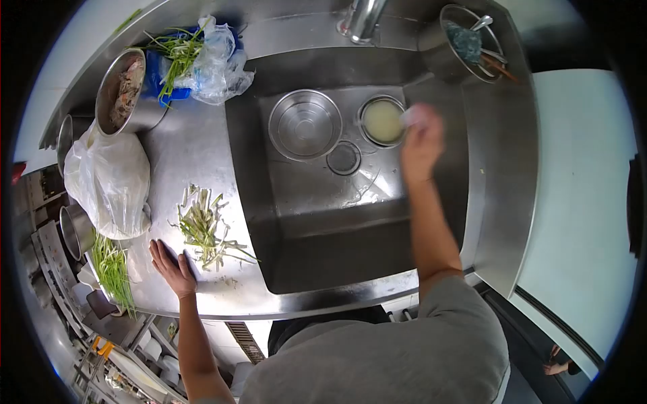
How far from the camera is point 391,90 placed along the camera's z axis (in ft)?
1.977

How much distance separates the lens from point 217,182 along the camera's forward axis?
360 millimetres

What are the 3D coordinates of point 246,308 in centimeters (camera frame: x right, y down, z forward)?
(-20.2, 25.5, 45.0)

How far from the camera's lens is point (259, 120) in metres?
0.595

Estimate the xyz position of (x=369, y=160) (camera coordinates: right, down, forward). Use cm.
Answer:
(14.7, -15.7, 68.0)

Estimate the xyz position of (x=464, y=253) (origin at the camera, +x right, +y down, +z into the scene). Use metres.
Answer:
(0.381, 0.128, 0.469)

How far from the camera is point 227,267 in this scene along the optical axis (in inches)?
16.29

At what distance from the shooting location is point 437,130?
0.952 ft

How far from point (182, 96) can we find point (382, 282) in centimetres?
60.0

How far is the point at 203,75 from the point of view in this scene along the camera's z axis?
0.238 m

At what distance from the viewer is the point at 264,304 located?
1.469 feet

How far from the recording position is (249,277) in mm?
425

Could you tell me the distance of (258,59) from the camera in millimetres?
468

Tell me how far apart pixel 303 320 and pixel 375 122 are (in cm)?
56.6

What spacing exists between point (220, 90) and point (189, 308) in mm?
476

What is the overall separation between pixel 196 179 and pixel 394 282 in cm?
50.3
